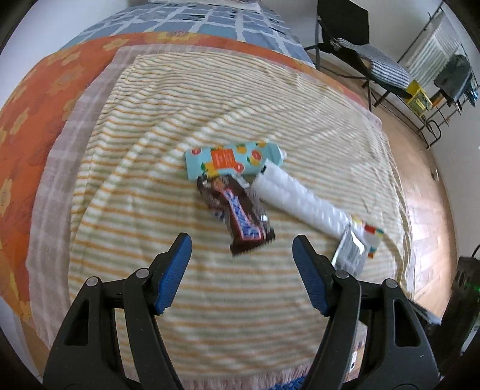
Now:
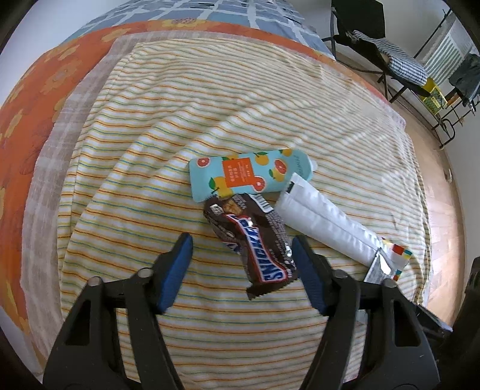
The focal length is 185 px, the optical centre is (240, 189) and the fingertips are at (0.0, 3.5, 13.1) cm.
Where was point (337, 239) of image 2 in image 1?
[306, 212]
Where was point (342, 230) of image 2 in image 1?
[309, 205]
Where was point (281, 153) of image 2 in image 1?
[257, 145]
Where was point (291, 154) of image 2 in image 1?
[265, 146]
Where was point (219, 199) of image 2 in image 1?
[208, 178]
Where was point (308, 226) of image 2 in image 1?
[279, 201]
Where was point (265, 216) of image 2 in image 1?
[244, 190]
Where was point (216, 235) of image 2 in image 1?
[206, 205]
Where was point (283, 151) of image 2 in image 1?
[258, 143]
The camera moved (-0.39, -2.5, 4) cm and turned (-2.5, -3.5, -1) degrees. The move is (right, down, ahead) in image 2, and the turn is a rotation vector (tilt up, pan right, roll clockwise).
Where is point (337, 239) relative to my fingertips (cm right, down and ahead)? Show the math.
In image 1: (306, 212)
Lens distortion: too large to triangulate
Estimated depth ~ 13.8 cm
Right of the camera ~ 8.2 cm
Down from the camera ~ 4.2 cm
Offset = (right, down, depth) - fingertips = (8.2, 4.2, 13.8) - (0.0, 3.5, 13.1) = (8.2, 0.7, 0.7) cm
Is that point where the fingertips would close? no
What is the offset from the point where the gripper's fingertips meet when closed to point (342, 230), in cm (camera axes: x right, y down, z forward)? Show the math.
In image 1: (309, 205)
Lens distortion: too large to triangulate
Estimated depth ~ 14.0 cm
Right of the camera ~ 8.8 cm
Down from the camera ~ 3.5 cm
Offset = (right, down, depth) - fingertips = (8.8, 3.5, 14.0) - (0.0, 3.5, 13.1) = (8.8, 0.0, 0.9) cm
Is that point where the fingertips would close? no
